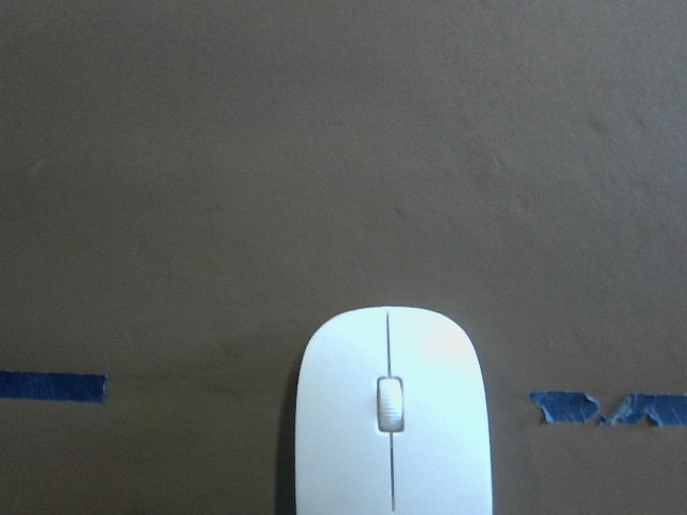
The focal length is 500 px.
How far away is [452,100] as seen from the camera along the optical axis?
0.161 metres

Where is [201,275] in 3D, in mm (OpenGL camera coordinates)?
(-48, -5, -169)

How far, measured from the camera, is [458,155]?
162mm

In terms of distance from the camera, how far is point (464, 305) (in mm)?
163

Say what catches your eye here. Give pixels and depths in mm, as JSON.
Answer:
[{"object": "mouse", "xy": [394, 420], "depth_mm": 144}]

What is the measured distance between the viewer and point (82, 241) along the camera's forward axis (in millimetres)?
172

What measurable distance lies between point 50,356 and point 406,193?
0.443 feet

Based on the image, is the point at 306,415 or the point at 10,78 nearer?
the point at 306,415

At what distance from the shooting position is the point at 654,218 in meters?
0.158

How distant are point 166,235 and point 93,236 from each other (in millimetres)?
26

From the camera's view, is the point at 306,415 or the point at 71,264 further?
the point at 71,264

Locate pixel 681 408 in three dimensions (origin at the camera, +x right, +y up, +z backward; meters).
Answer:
(0.108, -0.048, -0.159)

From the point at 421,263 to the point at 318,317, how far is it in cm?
3.9

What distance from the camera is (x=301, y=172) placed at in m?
0.165

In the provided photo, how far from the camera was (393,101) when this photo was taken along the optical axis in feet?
0.533

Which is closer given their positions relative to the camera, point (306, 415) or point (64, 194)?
point (306, 415)

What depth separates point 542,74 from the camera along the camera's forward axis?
0.159 meters

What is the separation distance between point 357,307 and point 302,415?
1.54 inches
